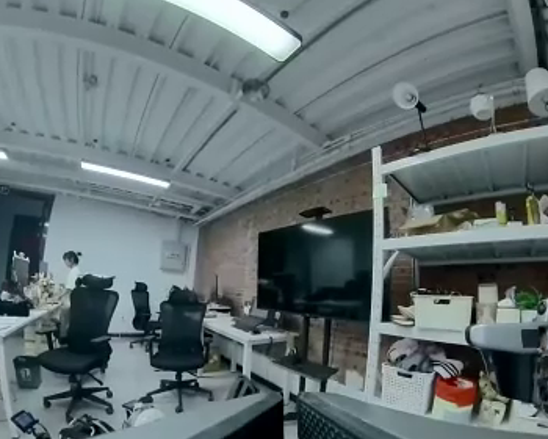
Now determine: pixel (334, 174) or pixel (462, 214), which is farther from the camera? Pixel (334, 174).
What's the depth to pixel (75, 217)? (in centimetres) 382 cm.
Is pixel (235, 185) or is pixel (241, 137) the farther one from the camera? Pixel (235, 185).
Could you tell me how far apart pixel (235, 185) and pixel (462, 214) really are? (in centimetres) 362 cm.
